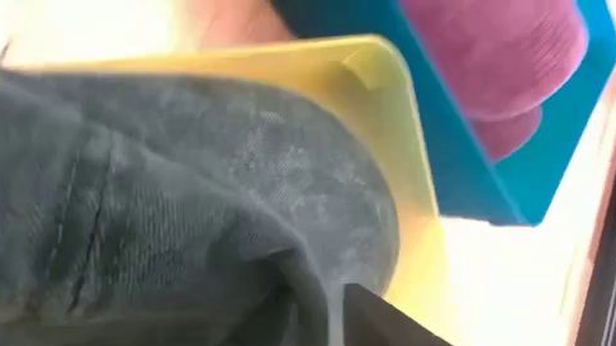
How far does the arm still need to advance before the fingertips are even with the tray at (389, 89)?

Approximately 7.2 centimeters.

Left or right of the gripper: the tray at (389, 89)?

Right.

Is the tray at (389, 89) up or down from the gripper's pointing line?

Up.

